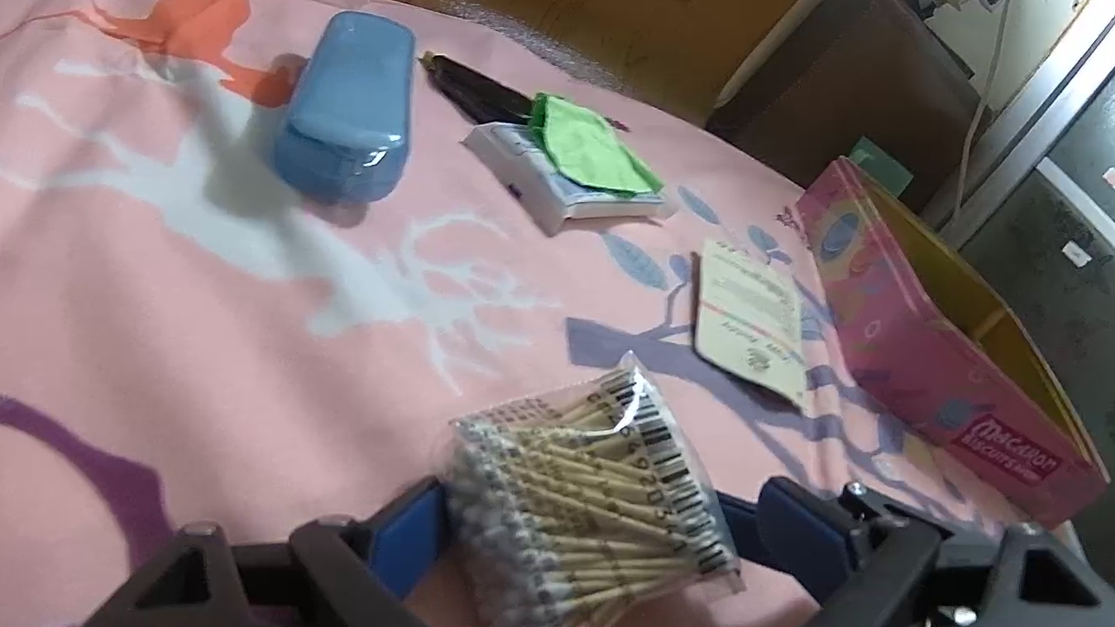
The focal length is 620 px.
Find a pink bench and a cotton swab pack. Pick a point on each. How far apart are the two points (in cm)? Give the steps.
Pink bench: pixel (145, 271), depth ~ 14.3 cm
Cotton swab pack: pixel (590, 504), depth ~ 14.2 cm
Gap across the image ~ 14.7 cm
Depth gap = 14.3 - 14.2 = 0.1 cm
Distance = sqrt(gap across the image**2 + depth gap**2) = sqrt(14.7**2 + 0.1**2) = 14.7 cm
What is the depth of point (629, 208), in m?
0.338
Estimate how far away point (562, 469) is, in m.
0.145
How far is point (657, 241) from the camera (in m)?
0.349
